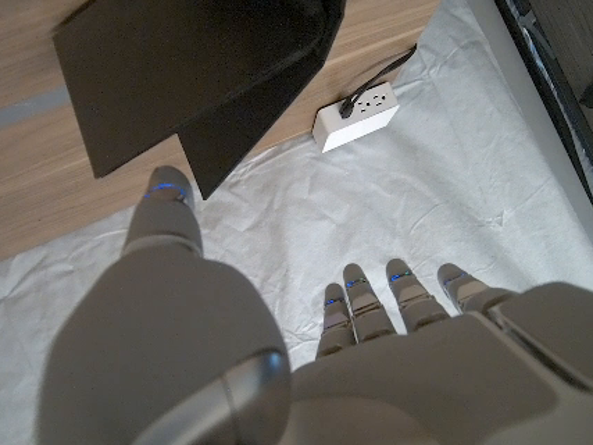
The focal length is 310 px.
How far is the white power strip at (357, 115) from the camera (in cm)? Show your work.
Actual size ≈ 15.3 cm
Endpoints: (313, 134), (396, 100)
Size in the image = √((396 - 313)² + (134 - 100)²) = 90 px
Depth = focal length · actual size / size in the image = 310 · 15.3 / 90 = 52.7 cm
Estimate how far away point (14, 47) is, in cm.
22.9
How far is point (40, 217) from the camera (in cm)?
44.9
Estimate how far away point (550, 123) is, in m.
1.431
